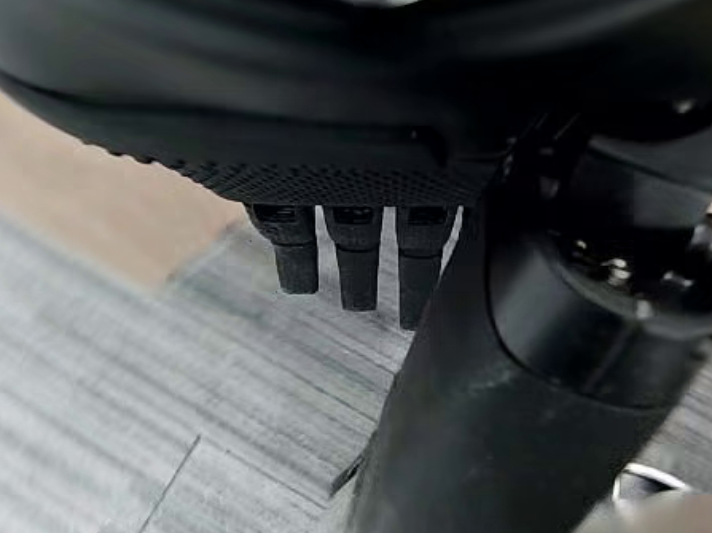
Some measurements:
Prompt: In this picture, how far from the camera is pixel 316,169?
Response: 7.6 cm

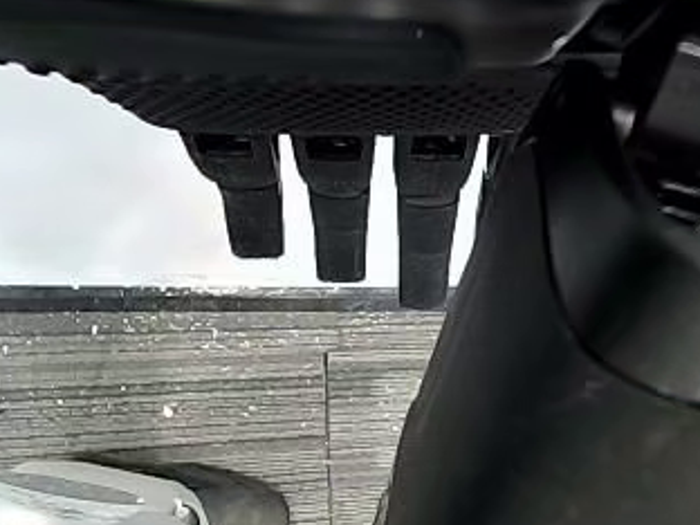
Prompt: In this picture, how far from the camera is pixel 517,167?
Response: 6.3 cm

